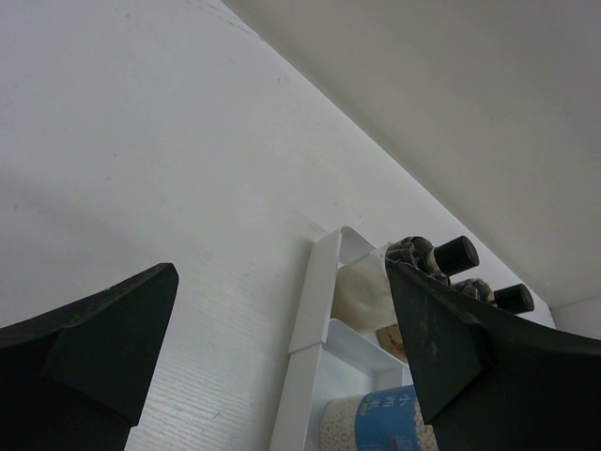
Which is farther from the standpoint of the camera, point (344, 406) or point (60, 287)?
point (344, 406)

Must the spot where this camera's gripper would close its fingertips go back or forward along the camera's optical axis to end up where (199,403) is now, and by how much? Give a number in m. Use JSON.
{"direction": "forward", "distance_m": 0.087}

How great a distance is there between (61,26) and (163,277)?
0.288 m

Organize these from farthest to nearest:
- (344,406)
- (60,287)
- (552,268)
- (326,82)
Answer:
(552,268), (326,82), (344,406), (60,287)

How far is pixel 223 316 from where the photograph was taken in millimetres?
278

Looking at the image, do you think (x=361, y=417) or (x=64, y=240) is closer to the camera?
(x=64, y=240)

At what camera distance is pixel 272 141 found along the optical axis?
1.389ft

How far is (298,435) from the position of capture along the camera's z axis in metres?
0.238

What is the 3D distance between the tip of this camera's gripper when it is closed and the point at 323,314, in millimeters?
153

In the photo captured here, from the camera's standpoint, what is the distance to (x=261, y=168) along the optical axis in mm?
387

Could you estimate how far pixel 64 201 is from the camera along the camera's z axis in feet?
0.786

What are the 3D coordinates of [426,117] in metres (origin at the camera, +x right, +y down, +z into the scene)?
(0.220, -0.186, 0.601)

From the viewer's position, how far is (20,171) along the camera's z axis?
0.230 m

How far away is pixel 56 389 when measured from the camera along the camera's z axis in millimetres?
78

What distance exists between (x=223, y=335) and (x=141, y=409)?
5.98 inches

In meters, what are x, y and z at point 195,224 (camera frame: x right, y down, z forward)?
(-0.080, -0.006, 0.300)

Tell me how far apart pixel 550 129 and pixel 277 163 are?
1.526 feet

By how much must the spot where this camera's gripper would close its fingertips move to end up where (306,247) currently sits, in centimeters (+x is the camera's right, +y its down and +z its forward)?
(1.8, 0.1, 22.7)

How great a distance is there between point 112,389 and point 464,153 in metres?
0.659

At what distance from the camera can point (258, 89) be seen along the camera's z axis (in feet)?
1.488

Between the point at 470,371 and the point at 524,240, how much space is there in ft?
2.595

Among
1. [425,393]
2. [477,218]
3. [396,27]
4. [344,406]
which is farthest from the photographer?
[477,218]

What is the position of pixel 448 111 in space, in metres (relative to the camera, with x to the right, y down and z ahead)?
(0.250, -0.192, 0.586)

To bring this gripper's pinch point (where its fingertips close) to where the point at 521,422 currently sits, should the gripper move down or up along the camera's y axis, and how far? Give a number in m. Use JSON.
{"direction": "down", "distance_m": 0.018}

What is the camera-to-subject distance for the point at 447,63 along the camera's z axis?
1.758 ft

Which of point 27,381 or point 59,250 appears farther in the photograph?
point 59,250

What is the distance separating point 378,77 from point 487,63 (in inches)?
6.10
